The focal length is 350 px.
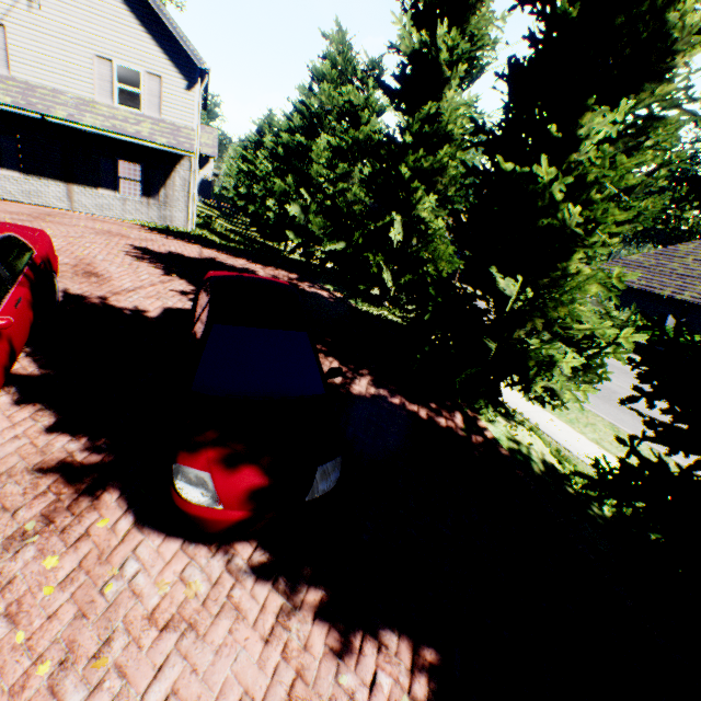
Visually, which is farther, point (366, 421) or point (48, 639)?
point (366, 421)

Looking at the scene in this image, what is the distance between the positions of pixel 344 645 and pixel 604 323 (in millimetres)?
6483

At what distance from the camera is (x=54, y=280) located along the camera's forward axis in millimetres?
5965

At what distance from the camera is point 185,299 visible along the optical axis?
791 cm

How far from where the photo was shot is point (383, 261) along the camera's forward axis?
11023mm

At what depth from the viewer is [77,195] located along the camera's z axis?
50.4 ft

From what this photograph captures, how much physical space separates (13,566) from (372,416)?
4602 millimetres

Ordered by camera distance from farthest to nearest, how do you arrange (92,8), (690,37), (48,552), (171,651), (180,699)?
(92,8) → (690,37) → (48,552) → (171,651) → (180,699)

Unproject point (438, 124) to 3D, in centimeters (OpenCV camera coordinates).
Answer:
(238, -611, 946)

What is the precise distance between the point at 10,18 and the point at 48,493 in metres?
18.6

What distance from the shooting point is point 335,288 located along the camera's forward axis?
1180 cm

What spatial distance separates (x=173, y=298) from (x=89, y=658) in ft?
21.3

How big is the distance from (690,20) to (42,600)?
395 inches

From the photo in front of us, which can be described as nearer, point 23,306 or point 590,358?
point 23,306

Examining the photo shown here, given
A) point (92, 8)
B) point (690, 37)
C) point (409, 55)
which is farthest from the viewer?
point (92, 8)

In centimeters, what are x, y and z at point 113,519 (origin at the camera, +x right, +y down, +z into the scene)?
(-243, 173, 359)

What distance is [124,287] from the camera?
7523 mm

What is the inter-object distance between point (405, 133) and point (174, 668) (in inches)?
458

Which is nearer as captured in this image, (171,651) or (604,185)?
(171,651)

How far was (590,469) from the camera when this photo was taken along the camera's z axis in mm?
7516

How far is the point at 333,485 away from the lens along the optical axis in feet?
12.7

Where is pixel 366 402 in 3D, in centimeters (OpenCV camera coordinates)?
(29, 96, 644)

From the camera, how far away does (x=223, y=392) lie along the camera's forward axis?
404 centimetres
